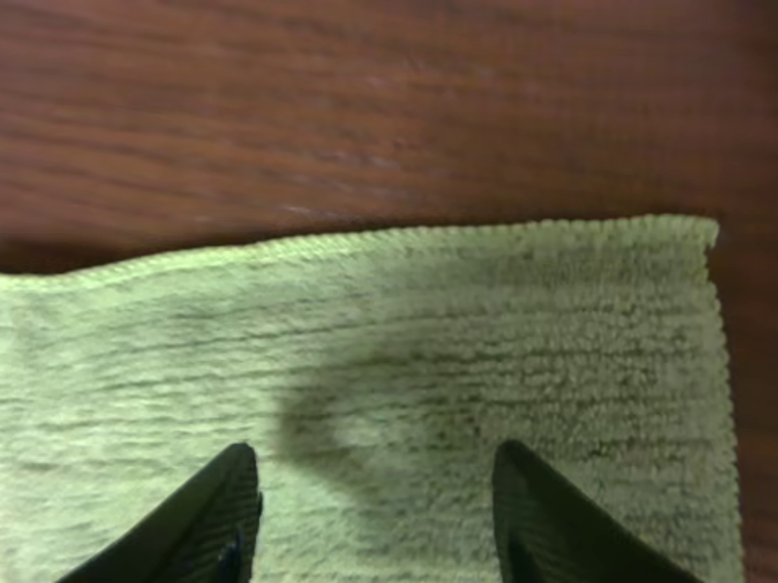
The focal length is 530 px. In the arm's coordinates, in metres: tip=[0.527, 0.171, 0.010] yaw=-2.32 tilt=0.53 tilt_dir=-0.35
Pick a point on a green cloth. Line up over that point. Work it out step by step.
Green cloth: pixel (368, 350)
Where the gripper would land: (386, 458)
Error right in the image ~ -0.003 m
Error up in the image ~ 0.023 m
Image right, in the arm's axes = (cos(yaw), sin(yaw)) = (cos(-2.32), sin(-2.32)) = (-0.681, -0.732)
Image up, in the arm's axes = (-sin(yaw), cos(yaw)) = (0.732, -0.681)
Move = error right * image right + error up * image up = -0.003 * (-0.681, -0.732) + 0.023 * (0.732, -0.681) = (0.019, -0.013) m
New position = tip + move = (0.527, 0.171) + (0.019, -0.013) = (0.546, 0.158) m
Distance to move = sqrt(0.019**2 + (-0.013)**2) = 0.023 m
Lined up already (within 0.02 m)? 0.023 >= 0.02, so no
